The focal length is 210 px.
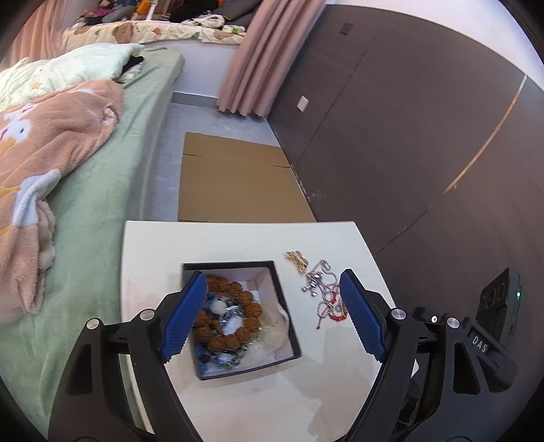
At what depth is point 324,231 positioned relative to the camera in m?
0.399

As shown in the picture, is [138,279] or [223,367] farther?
[138,279]

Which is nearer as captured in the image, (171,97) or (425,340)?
(425,340)

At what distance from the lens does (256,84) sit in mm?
1305

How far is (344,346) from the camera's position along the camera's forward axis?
0.260 metres

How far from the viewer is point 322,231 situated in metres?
0.396

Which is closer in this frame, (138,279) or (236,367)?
(236,367)

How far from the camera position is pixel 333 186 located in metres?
1.015

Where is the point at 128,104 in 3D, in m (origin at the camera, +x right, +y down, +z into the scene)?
(-0.403, -0.319, 0.417)

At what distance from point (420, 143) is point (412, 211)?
0.839ft

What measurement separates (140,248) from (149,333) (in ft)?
0.703

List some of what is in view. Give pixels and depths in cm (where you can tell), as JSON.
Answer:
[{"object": "silver chain", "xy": [318, 281]}, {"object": "red cord bracelet", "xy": [335, 306]}, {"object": "brown bead bracelet", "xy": [245, 306]}, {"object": "black jewelry box", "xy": [271, 348], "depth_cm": 20.7}, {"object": "white table", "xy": [238, 238], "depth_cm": 31.2}, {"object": "dark wall panel", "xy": [408, 136], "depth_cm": 63.1}]

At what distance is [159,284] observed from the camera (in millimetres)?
219

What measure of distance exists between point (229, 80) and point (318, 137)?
0.783 meters

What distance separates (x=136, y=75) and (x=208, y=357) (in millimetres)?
883

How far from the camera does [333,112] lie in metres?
0.999

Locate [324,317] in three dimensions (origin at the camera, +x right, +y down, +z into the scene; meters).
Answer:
(0.078, 0.149, 0.282)

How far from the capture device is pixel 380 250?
755 mm
